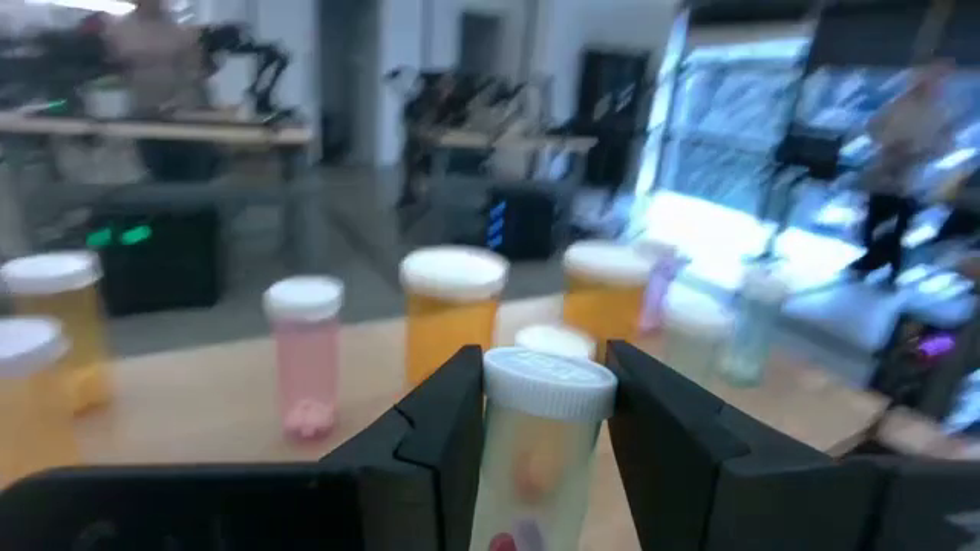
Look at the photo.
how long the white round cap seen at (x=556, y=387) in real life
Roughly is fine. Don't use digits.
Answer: twenty-five millimetres
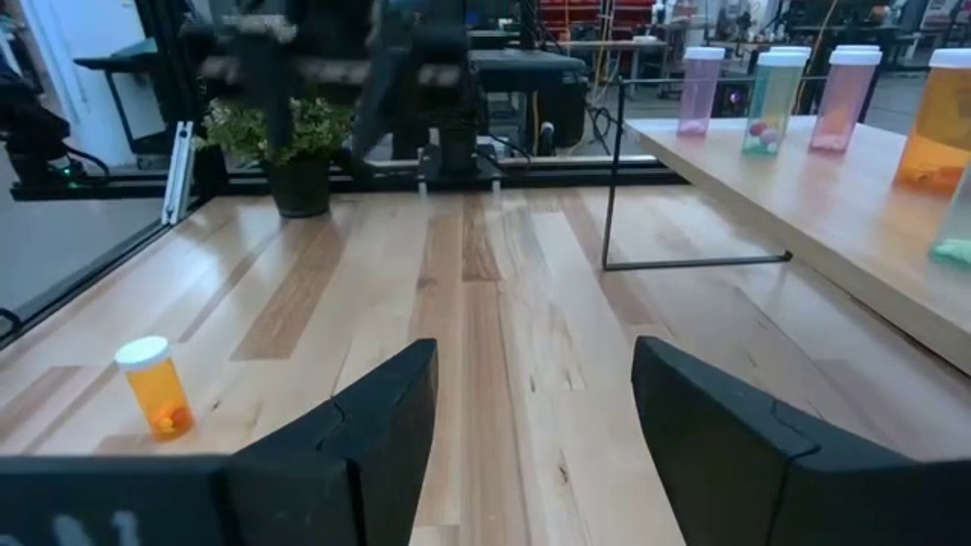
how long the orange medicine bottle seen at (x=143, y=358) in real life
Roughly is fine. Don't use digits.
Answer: sixty-seven millimetres
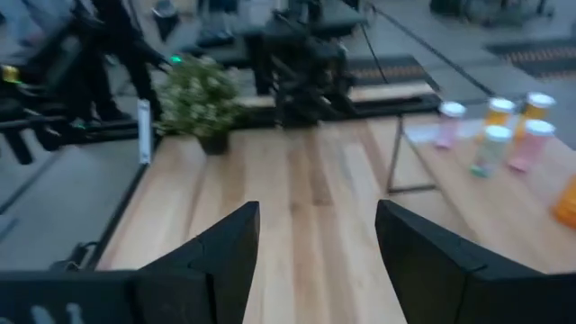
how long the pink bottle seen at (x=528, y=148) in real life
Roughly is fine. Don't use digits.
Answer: sixty-six millimetres
